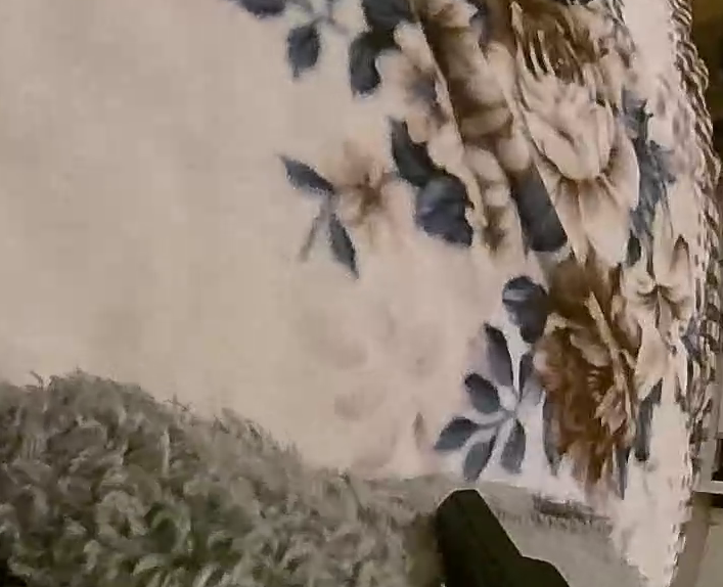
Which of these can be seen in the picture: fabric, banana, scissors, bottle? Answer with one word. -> Fabric
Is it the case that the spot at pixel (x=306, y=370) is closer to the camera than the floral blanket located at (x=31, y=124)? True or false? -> false
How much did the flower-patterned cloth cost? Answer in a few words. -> Can't tell from the photo.
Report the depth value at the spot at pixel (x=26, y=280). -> about 12.7 cm
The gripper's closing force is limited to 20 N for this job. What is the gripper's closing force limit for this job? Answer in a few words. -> 20 N
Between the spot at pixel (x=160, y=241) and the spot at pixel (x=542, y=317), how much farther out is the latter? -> about 13.5 cm
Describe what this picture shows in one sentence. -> A pale fabric printed with brown and cream flowers and dark blue leaves lies beside a fluffy greyish textile, with a dark gripper tip at the bottom edge.
